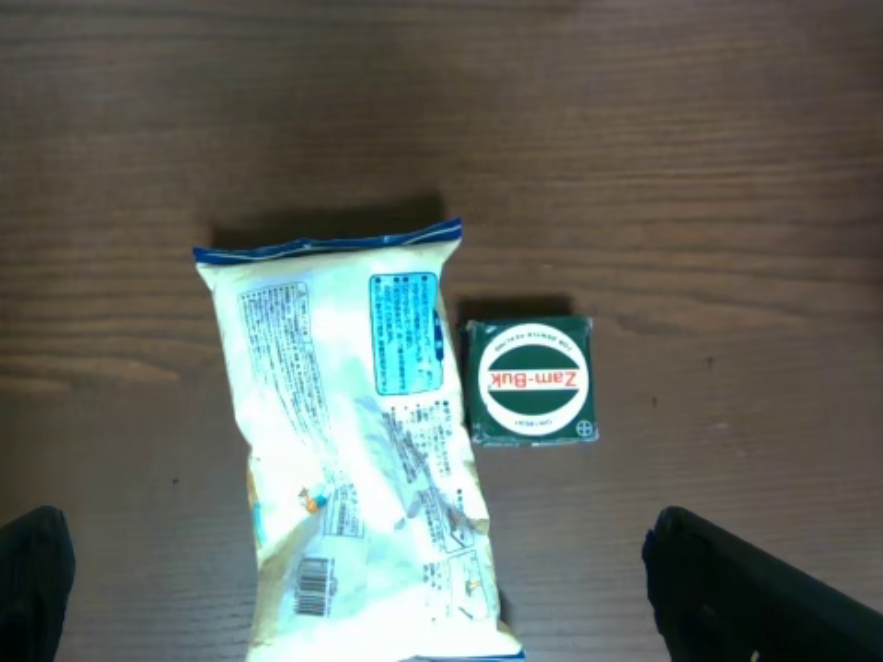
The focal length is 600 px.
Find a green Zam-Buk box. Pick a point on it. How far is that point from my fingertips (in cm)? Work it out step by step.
Where the fingertips would meet: at (348, 543), depth ≈ 9.5 cm
Green Zam-Buk box: at (530, 376), depth ≈ 29.8 cm
Ahead = object depth - fingertip depth = 29.8 - 9.5 = 20.3 cm
Right of the fingertips ≈ 8.9 cm
Down from the fingertips ≈ -1.2 cm
Distance = sqrt(ahead^2 + right^2 + down^2) = sqrt(20.3^2 + 8.9^2 + (-1.2)^2) = 22.2 cm
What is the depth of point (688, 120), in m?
0.338
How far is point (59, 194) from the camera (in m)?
0.334
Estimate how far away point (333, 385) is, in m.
0.281
